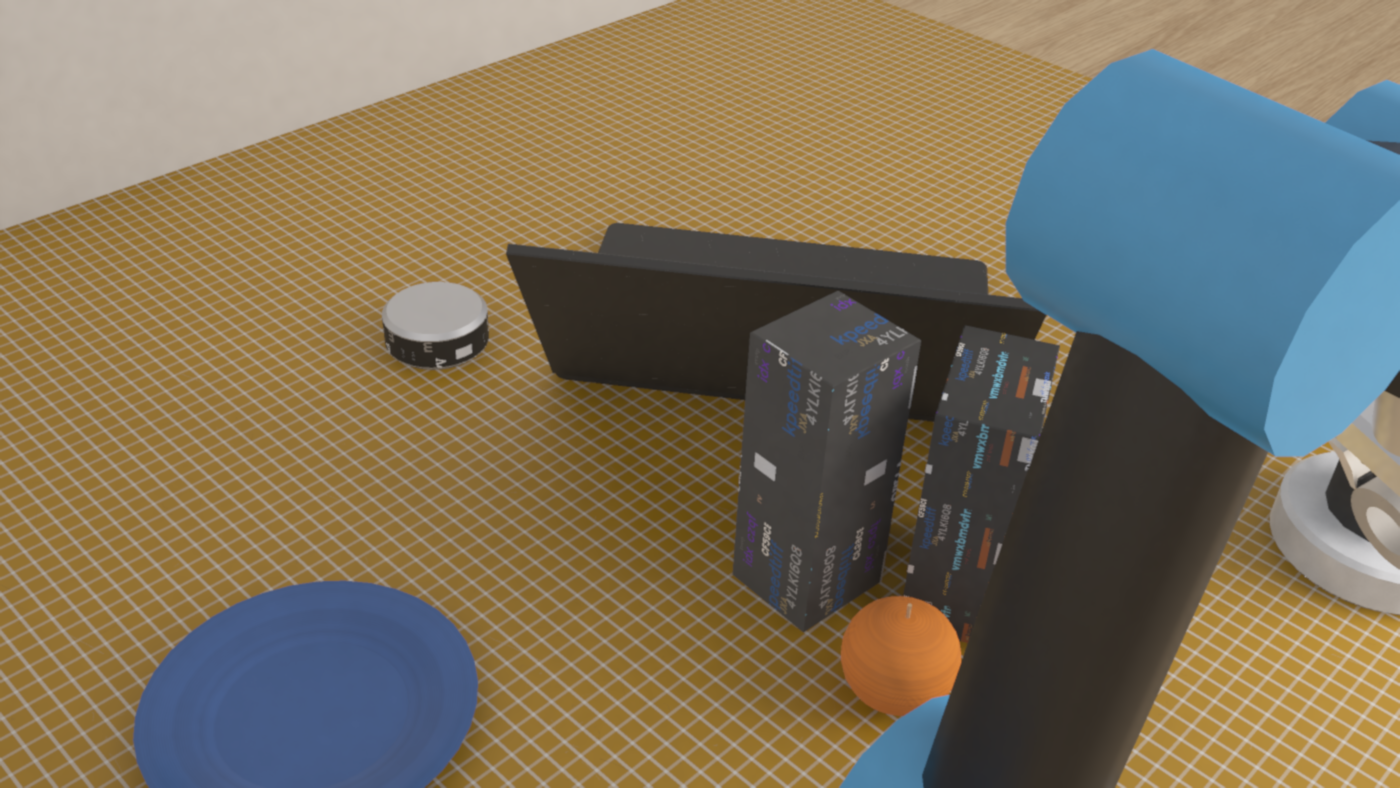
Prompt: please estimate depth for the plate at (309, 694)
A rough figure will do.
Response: Roughly 0.84 m.

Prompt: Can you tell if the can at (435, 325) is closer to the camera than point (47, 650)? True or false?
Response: False.

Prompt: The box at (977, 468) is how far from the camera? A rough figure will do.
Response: Roughly 0.82 m.

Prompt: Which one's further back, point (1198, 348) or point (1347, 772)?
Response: Point (1347, 772).

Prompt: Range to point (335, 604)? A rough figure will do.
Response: Roughly 0.89 m.

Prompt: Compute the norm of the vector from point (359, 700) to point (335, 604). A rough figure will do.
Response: Roughly 0.08 m.

